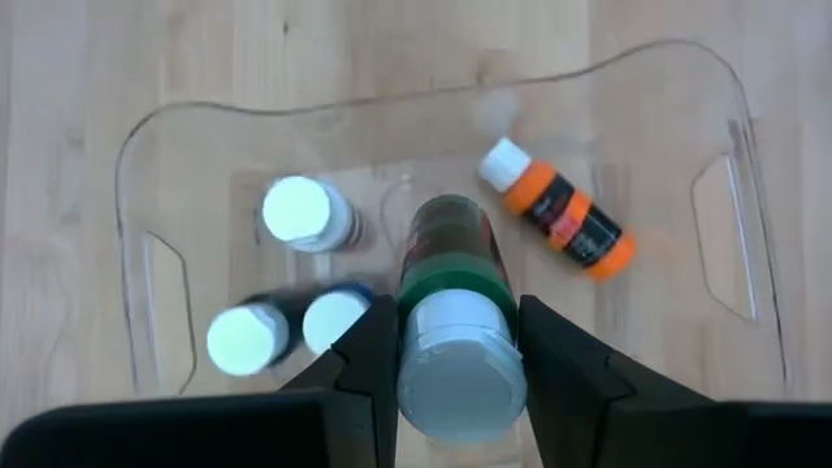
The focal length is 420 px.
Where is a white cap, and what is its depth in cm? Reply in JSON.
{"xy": [507, 161], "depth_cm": 24.1}
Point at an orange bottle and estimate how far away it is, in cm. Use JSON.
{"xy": [541, 196], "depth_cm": 23.6}
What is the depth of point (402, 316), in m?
0.096
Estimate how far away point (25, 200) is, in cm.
26.3
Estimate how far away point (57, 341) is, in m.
0.259
